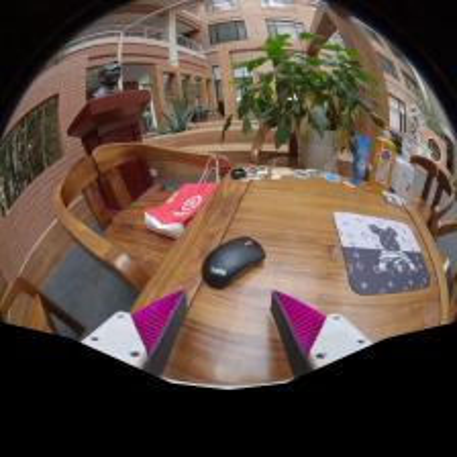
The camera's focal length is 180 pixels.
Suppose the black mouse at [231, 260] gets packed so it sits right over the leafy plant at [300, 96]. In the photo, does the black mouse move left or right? right
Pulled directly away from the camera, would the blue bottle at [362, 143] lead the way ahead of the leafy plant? no
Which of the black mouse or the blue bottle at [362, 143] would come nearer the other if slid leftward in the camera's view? the blue bottle
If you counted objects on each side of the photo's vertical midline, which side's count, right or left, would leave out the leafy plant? left
